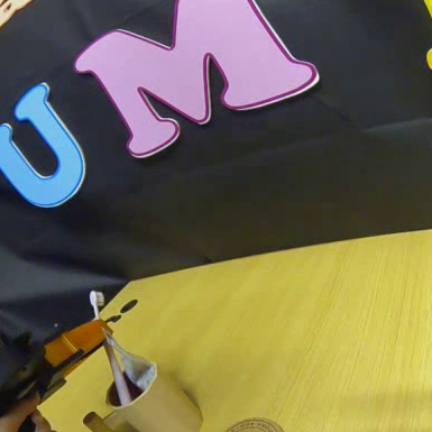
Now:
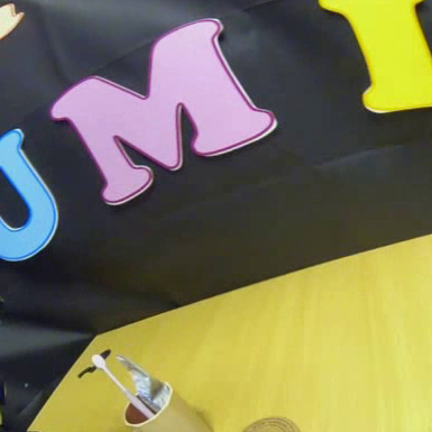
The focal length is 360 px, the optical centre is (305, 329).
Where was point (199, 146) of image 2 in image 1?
[229, 99]
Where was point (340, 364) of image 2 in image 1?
[345, 373]
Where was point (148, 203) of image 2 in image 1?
[175, 157]
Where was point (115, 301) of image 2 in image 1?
[146, 253]
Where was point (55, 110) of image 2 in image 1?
[79, 63]
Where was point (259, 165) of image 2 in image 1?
[298, 123]
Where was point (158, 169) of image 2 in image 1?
[185, 122]
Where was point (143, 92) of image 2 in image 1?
[168, 43]
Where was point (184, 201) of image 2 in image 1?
[214, 157]
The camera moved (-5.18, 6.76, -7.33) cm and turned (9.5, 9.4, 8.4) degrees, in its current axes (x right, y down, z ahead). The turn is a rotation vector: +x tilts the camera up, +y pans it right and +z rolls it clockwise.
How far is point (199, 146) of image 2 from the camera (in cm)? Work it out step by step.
In image 1: (229, 99)
Lens distortion: too large to triangulate
Depth ≈ 54.0 cm
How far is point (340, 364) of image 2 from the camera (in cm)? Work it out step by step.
In image 1: (345, 373)
Lens distortion: too large to triangulate
Depth ≈ 45.6 cm
